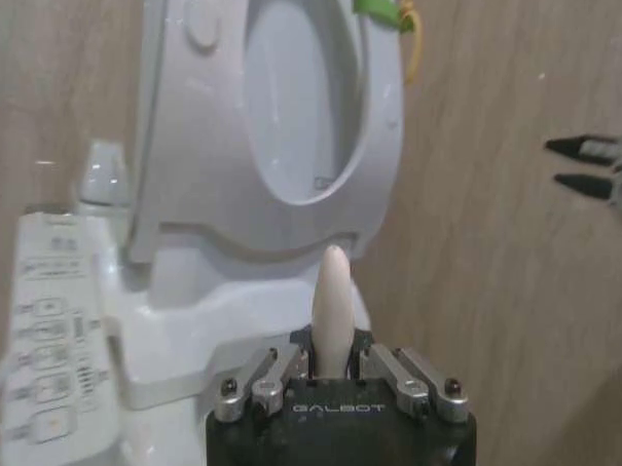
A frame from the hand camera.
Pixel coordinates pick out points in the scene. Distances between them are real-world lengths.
Measure how far the spot at (315,166) and the spot at (553,164) are from each other.
0.457 m

So how far away from us is the spot at (553,164) in this picture?
0.613 m

Depth estimate for the spot at (512,398), please.
0.664 m

